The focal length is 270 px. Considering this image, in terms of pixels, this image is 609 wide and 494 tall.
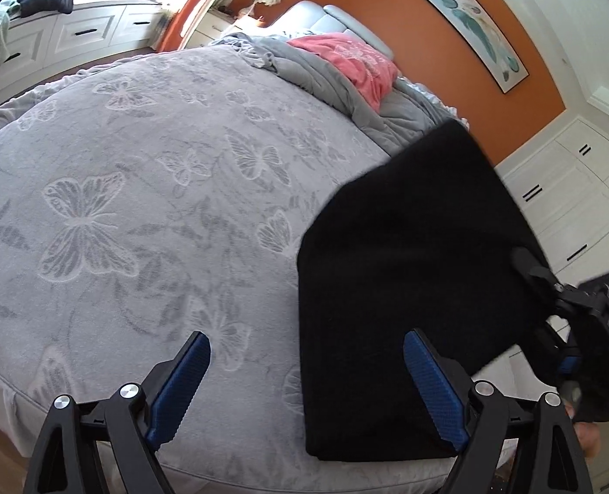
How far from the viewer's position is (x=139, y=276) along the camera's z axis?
20.6cm

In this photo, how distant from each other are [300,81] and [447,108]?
1400 millimetres

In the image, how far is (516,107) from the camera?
1.652 metres

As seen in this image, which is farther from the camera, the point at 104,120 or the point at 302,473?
the point at 104,120

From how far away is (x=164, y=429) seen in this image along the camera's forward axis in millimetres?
60

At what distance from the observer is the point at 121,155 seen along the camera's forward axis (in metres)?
0.254

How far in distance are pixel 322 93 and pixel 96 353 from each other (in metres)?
1.126

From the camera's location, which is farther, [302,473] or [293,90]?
[293,90]

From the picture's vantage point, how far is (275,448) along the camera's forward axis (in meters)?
0.191

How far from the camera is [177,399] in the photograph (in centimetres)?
7.5

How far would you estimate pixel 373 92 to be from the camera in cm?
118.1

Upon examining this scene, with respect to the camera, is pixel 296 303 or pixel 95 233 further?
pixel 296 303

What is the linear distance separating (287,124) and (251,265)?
17.39 inches

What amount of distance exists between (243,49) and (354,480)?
45.85 inches

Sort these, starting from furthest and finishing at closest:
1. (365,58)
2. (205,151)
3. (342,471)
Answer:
(365,58)
(205,151)
(342,471)

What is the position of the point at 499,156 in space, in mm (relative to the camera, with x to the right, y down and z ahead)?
(1899, -922, 2048)

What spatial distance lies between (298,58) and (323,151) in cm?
60.5

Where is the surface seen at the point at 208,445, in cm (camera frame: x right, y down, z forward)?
(-7.7, 15.4, 16.0)

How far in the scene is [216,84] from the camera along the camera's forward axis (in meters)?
0.510

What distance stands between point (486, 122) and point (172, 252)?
263.6cm

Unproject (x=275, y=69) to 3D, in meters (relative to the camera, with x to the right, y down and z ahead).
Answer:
(-0.107, -0.659, 0.846)

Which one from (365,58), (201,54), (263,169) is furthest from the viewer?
(365,58)

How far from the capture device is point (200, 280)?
247 millimetres
